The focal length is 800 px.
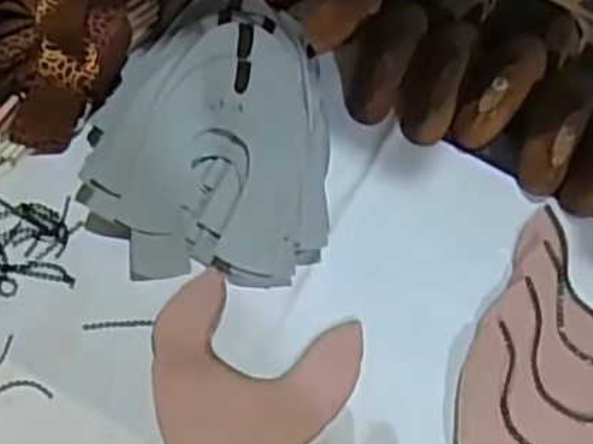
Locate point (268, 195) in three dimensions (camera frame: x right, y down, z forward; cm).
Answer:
(-2.4, -2.2, 66.4)

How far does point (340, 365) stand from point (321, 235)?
0.361ft

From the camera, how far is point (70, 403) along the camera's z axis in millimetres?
608

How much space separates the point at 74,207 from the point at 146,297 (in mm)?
105

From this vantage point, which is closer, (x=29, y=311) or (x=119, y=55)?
(x=29, y=311)

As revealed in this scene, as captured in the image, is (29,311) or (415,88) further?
(415,88)

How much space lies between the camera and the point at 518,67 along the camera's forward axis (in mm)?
742

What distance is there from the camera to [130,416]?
1.999ft

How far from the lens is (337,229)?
698 mm

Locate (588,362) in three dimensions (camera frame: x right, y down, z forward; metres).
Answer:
(0.234, 0.114, 0.678)

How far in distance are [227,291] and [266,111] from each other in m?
0.153

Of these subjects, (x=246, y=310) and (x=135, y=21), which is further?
(x=135, y=21)

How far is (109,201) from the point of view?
0.663 m

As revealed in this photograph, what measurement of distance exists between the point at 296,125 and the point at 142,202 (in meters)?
0.144

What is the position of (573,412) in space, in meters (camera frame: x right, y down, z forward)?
(0.218, 0.151, 0.661)

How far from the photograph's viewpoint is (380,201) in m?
0.719

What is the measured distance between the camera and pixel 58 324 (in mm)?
632

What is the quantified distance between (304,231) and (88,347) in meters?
0.200

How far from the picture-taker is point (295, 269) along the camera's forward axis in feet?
2.206

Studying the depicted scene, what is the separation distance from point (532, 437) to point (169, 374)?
29.0cm

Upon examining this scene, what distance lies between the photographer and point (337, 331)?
2.181ft
